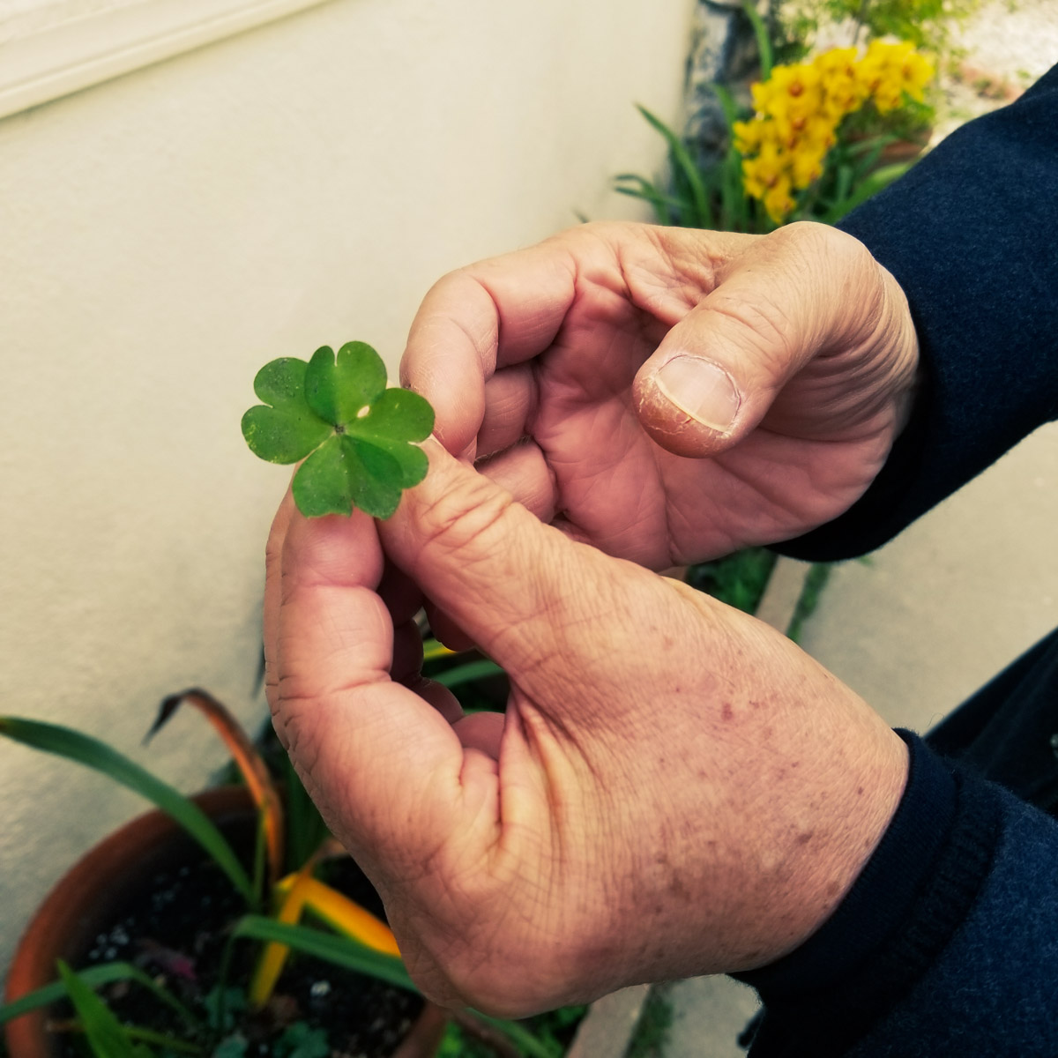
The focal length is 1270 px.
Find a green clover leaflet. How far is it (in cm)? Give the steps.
Position in the image: (339, 430)
Endpoints: (257, 374), (416, 483)
Apparent span = √((416 − 257)² + (483 − 374)²) = 193 px
Physical span ≈ 3.9 cm
Depth = focal length × physical span / apparent span = 1270 × 3.9 / 193 = 25.7 cm
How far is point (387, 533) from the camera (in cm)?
26.6
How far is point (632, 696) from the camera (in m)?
0.253
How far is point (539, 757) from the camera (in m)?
0.261
